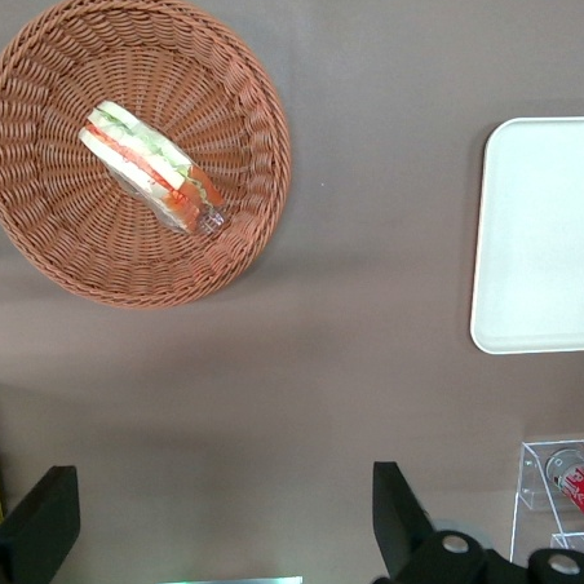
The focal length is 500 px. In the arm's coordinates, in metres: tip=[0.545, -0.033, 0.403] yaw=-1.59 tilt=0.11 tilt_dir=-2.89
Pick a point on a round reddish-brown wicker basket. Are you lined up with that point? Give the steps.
Round reddish-brown wicker basket: at (145, 51)
Where the gripper would land: (235, 243)
Error right in the picture ≈ -0.085 m
Error up in the picture ≈ 0.187 m
Picture right, in the arm's axes = (cos(yaw), sin(yaw)) = (cos(-1.59), sin(-1.59)) = (-0.019, -1.000)
Picture up, in the arm's axes = (-sin(yaw), cos(yaw)) = (1.000, -0.019)
Move = error right × picture right + error up × picture up = -0.085 × (-0.019, -1.000) + 0.187 × (1.000, -0.019) = (0.189, 0.081) m
Goal = tip + move = (0.545, -0.033) + (0.189, 0.081) = (0.734, 0.048) m
Distance to move = √(0.189² + 0.081²) = 0.206 m
Lined up (within 0.02 m)? 0.206 ≥ 0.02, so no
